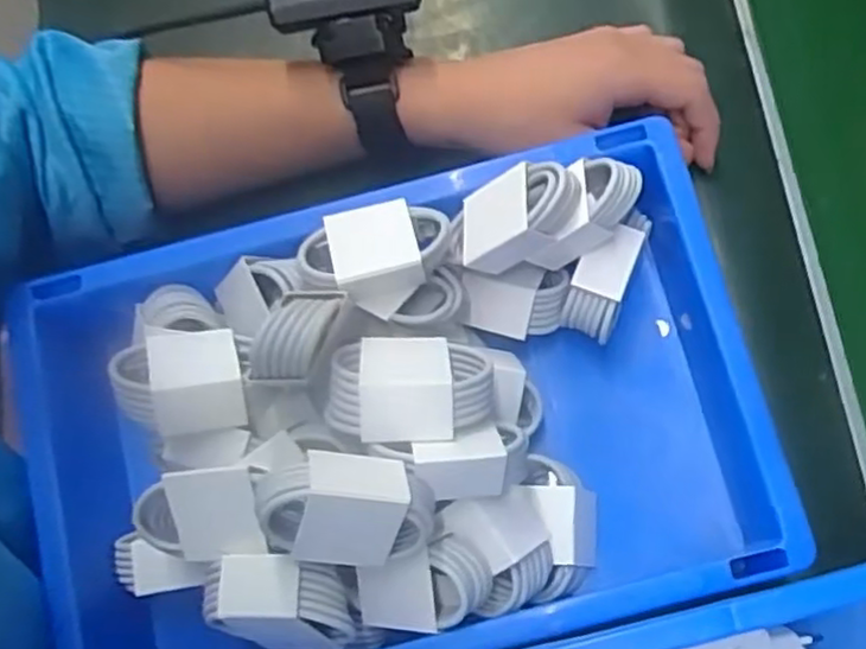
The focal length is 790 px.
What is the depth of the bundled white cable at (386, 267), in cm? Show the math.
Endpoints: (323, 221), (437, 269)
Physical size ≈ 5.4 cm
Size in pixels = √((437 − 323)² + (269 − 221)²) = 124 px
Distance = focal length × physical size ÷ size in pixels = 790 × 5.4 ÷ 124 = 34.4 cm
